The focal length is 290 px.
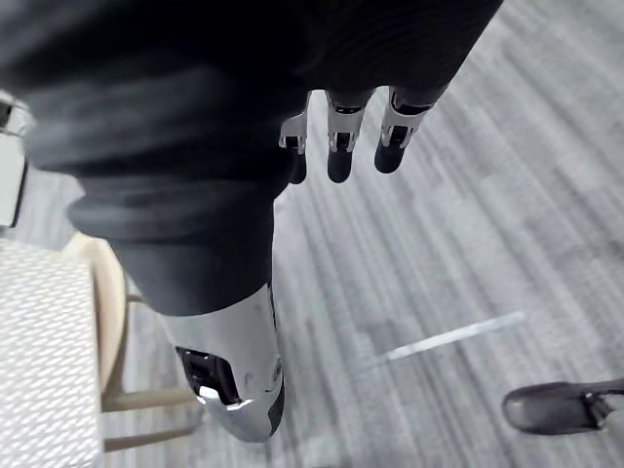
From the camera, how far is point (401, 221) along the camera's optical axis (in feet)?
2.158

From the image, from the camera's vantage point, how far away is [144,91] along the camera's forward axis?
0.042 metres

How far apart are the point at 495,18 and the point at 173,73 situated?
901 millimetres

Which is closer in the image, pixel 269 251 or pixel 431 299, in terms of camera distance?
pixel 269 251

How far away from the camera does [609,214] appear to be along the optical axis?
18.39 inches

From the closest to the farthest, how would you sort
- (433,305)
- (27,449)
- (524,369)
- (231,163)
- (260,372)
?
(231,163) < (260,372) < (27,449) < (524,369) < (433,305)

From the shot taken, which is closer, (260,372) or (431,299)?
(260,372)

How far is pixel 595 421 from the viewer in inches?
16.33

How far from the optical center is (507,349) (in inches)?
19.65

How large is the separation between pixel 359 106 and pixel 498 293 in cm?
54.3

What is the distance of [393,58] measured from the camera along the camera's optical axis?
2.40 inches

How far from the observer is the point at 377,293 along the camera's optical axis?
64.5 cm

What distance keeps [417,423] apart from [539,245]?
1.271 ft

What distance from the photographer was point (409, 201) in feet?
2.156

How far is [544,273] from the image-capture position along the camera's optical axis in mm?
499

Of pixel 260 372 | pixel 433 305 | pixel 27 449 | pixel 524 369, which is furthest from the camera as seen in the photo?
pixel 433 305

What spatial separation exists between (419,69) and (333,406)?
692 millimetres

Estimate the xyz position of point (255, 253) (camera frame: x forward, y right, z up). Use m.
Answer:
(0.063, -0.010, -0.002)

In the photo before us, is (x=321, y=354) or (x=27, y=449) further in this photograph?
(x=321, y=354)

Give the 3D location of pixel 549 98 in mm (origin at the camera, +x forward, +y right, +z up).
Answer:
(553, 466, 276)

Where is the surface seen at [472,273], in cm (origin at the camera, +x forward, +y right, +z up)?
(55.6, 31.8, -5.6)

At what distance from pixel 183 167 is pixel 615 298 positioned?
25.27 inches

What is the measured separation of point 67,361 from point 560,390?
75.2 cm
